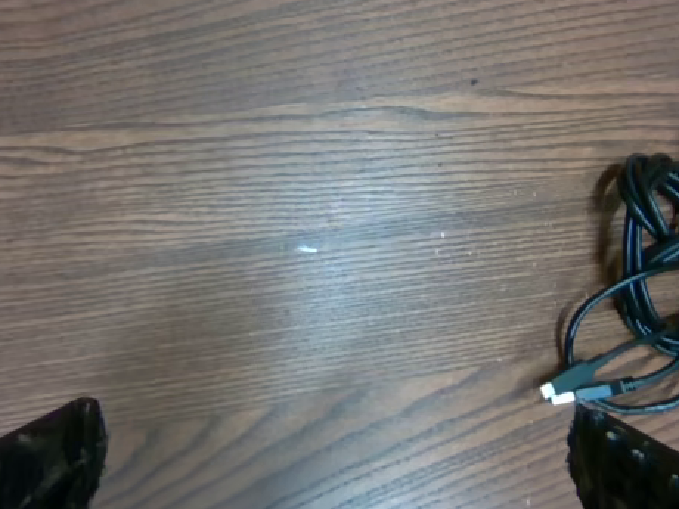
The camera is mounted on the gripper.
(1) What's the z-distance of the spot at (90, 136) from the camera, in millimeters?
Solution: The camera is 259 millimeters from the spot at (90, 136).
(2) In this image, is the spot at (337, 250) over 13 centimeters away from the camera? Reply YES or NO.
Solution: YES
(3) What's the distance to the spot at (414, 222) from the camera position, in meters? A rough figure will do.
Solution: About 0.28 meters from the camera.
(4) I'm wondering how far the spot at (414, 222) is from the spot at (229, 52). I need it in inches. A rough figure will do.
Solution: 6 inches
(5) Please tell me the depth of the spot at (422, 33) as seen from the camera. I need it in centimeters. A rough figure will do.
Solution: Approximately 29 centimeters.
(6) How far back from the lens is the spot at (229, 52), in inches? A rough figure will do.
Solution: 11 inches from the camera.
